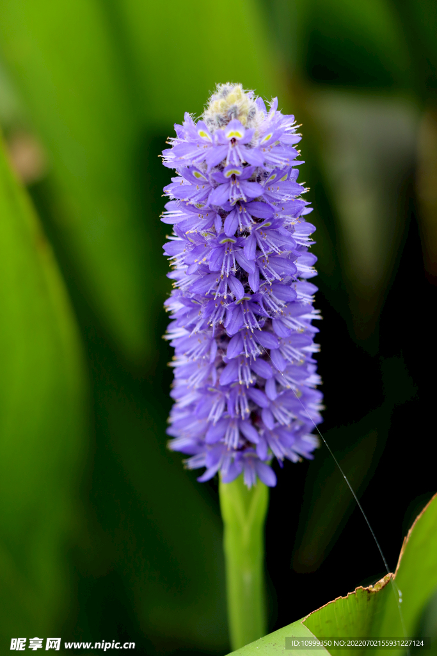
A gripper closing on the green stem needs an opening of about 0.009 m.
The green stem has a depth from the camera of 0.134 m.
